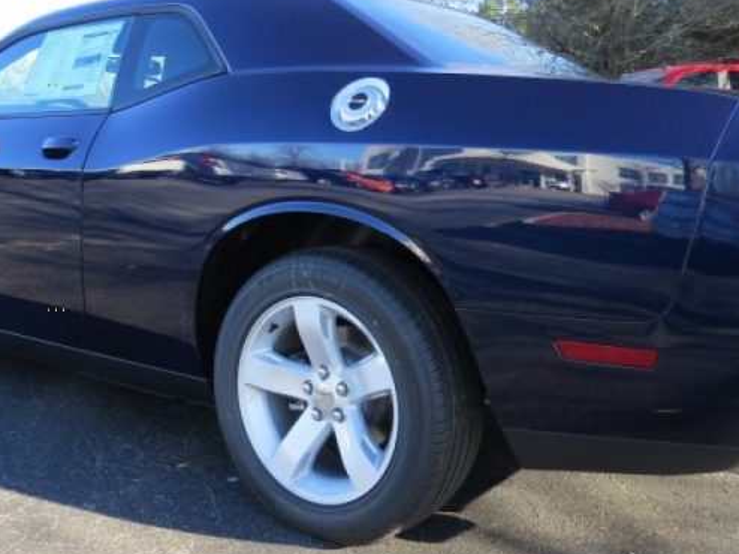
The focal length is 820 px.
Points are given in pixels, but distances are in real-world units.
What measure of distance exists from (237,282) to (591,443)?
1180 millimetres

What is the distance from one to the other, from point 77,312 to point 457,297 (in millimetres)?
1444

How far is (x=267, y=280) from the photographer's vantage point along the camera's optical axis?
7.84 ft

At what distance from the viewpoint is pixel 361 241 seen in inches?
94.4

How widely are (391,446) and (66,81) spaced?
1.88m

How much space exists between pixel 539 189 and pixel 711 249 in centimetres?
40

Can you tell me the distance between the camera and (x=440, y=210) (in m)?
2.09

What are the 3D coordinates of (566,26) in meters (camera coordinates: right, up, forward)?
(4.02, 5.13, 16.70)

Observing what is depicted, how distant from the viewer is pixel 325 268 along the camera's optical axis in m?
2.28

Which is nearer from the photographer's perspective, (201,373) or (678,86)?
(678,86)

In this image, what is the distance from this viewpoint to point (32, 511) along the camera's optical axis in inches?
102

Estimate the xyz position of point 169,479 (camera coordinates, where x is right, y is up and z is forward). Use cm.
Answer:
(-68, -69, 282)

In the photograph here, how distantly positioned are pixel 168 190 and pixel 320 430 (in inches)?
34.1

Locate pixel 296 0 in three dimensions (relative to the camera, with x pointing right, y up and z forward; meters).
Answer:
(-0.23, 0.89, 2.61)

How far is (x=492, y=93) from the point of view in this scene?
6.94ft

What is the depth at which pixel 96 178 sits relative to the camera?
269 cm

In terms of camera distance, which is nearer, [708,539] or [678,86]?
[678,86]

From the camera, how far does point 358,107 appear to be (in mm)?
2259

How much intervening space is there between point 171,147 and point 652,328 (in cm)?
151

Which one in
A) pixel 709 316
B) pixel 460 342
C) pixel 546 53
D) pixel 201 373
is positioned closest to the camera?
pixel 709 316

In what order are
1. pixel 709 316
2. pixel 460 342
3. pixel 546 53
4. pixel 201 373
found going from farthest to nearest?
1. pixel 546 53
2. pixel 201 373
3. pixel 460 342
4. pixel 709 316

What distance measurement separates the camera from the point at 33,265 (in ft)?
9.56

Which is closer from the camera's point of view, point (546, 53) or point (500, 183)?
point (500, 183)
